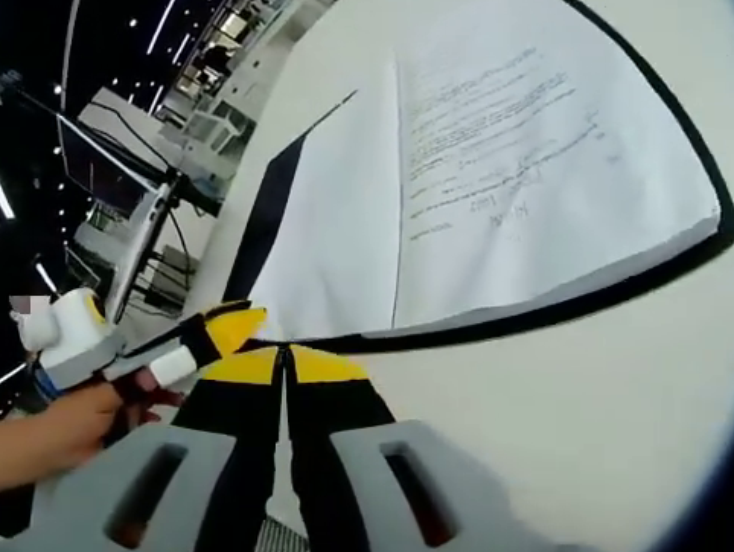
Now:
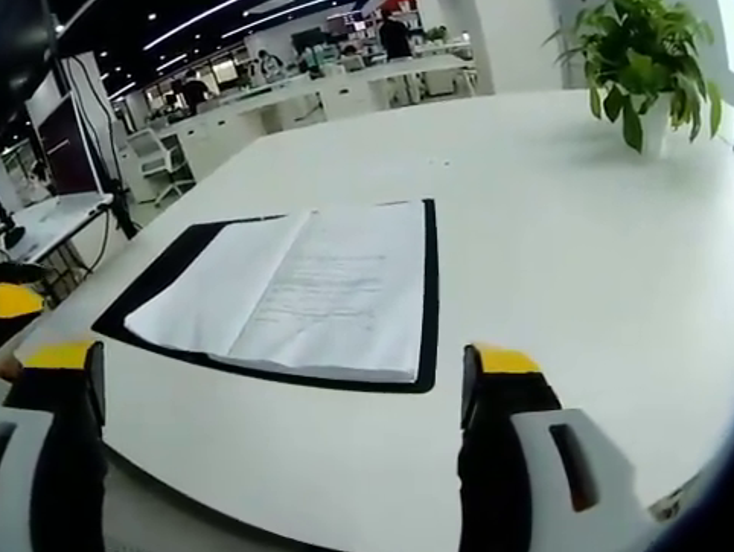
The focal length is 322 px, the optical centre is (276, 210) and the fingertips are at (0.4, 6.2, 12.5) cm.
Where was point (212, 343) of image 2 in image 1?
[362, 313]
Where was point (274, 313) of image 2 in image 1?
[436, 212]
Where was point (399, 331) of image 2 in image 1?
[662, 147]
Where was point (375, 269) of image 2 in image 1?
[540, 66]
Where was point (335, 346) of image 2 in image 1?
[578, 219]
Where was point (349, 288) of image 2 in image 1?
[526, 112]
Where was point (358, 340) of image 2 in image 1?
[610, 189]
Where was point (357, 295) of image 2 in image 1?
[545, 114]
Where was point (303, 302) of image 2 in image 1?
[472, 169]
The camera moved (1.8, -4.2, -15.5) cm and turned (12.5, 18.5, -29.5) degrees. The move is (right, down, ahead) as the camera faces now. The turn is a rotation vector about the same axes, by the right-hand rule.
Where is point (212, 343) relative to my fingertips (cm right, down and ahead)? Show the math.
Match in image 1: (362, 313)
Lens distortion: too large to triangulate
Depth: about 32.7 cm
Right of the camera: about -7.1 cm
Down from the camera: about 14.6 cm
Offset = (right, down, depth) - fingertips = (-7.1, 14.6, 32.7) - (0.4, 6.2, 12.5) = (-7.5, 8.4, 20.2) cm
Would closing now pinch that exact spot? no
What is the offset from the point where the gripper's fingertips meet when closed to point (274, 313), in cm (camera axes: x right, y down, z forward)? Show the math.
Match in image 1: (436, 212)
Lens distortion: too large to triangulate
Depth: about 34.0 cm
Right of the camera: about -0.2 cm
Down from the camera: about 11.2 cm
Offset = (right, down, depth) - fingertips = (-0.2, 11.2, 34.0) - (0.4, 6.2, 12.5) = (-0.6, 5.0, 21.5) cm
Would closing now pinch that exact spot? no
